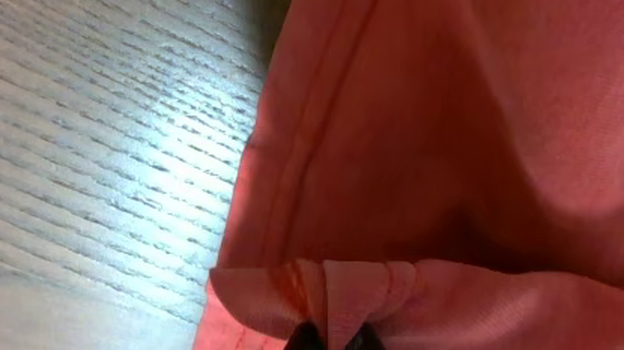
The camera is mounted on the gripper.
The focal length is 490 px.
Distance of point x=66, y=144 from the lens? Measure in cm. Estimated at 14.1 cm.
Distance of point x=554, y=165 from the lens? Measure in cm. Estimated at 11.8 cm.
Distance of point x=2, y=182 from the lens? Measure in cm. Estimated at 14.5 cm.
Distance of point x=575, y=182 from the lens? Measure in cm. Estimated at 12.0 cm.
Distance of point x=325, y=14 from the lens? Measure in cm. Estimated at 11.8 cm.
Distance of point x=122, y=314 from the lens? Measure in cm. Estimated at 16.8 cm.
